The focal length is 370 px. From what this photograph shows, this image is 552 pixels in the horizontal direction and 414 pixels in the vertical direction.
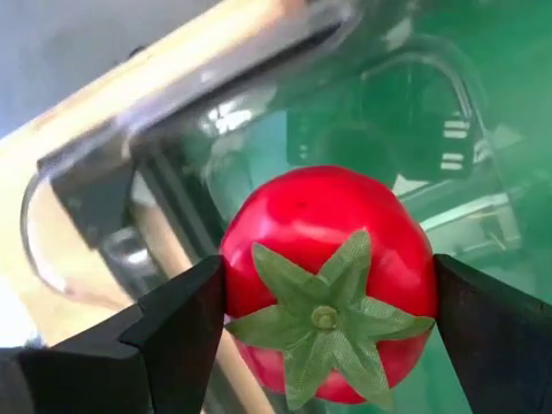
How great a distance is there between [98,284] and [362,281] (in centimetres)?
20.6

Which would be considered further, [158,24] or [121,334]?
[158,24]

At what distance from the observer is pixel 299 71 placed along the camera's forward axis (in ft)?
0.568

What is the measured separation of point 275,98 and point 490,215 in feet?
0.399

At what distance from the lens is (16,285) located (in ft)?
0.849

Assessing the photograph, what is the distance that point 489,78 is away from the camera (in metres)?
0.161

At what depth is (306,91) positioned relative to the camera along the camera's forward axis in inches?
7.18

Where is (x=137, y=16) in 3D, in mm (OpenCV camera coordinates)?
(-70, -97, 193)

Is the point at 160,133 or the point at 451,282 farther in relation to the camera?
the point at 160,133

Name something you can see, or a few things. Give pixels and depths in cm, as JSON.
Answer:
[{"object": "small red tomato", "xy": [326, 276], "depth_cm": 8.1}]

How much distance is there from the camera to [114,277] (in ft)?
0.753

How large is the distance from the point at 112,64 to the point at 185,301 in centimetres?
17.4

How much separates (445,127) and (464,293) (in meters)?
0.113

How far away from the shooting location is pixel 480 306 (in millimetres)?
77

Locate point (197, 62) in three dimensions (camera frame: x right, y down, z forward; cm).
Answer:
(-3.8, -6.9, 18.1)

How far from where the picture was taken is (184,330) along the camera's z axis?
0.075m

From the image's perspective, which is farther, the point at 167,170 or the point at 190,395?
the point at 167,170

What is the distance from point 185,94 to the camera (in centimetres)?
18.3
